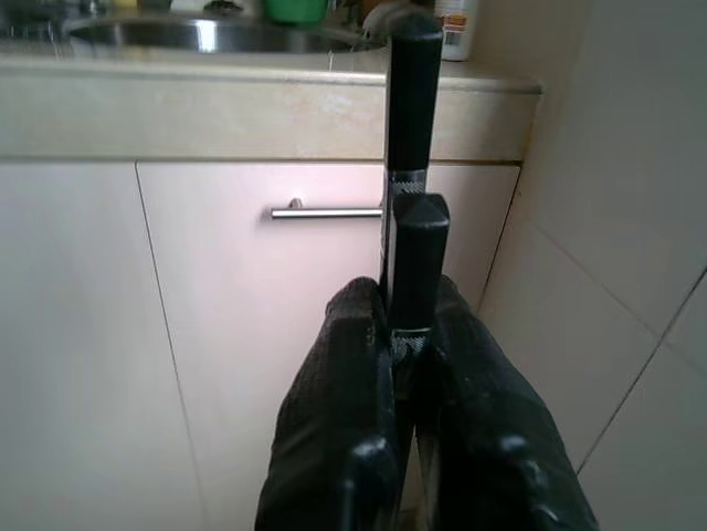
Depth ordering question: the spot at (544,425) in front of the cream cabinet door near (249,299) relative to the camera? yep
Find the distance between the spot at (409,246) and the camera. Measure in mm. 64 millimetres
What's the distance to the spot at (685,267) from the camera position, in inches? 11.4 inches
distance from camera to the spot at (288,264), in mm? 467 millimetres
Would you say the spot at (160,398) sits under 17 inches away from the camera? nope
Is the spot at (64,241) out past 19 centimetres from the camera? yep
